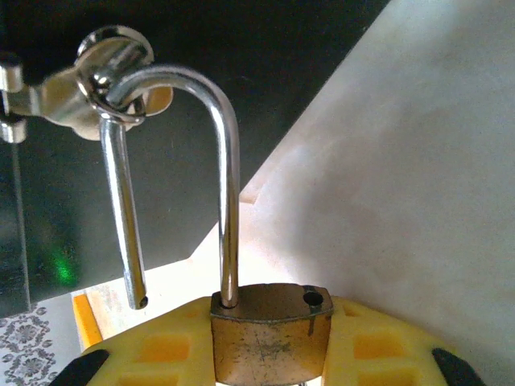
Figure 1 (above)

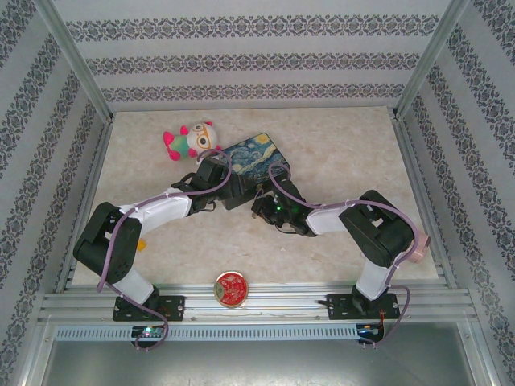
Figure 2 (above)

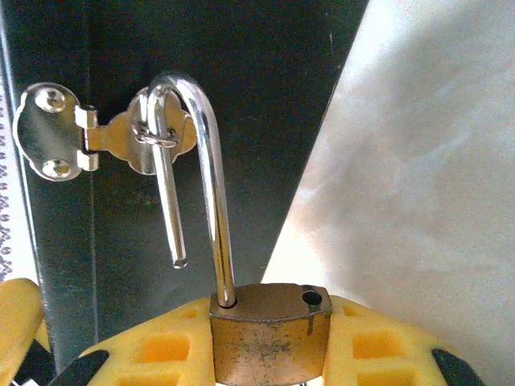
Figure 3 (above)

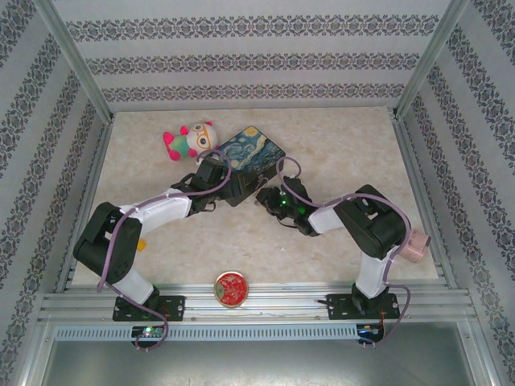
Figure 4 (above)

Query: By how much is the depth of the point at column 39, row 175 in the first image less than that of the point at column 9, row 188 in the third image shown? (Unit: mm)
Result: 508
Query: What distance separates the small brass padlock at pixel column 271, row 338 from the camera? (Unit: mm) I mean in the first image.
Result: 75
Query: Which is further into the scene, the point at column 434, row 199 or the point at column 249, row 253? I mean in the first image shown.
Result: point at column 249, row 253
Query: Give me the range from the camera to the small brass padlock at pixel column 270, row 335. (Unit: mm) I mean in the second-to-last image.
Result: 74
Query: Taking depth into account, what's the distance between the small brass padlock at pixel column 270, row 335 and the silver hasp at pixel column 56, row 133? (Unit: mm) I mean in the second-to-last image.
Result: 69
